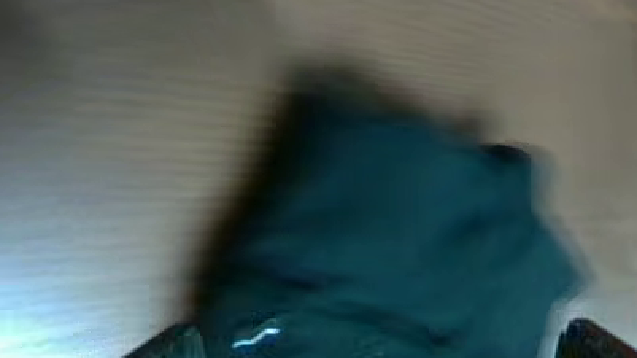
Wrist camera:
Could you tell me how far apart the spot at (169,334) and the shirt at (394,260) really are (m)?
0.114 m
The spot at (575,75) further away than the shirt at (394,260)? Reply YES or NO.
YES
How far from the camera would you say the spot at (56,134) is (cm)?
15.7 cm
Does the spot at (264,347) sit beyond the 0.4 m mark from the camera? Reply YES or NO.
NO
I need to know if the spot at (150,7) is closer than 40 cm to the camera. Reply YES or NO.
YES
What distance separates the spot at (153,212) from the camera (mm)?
178 mm
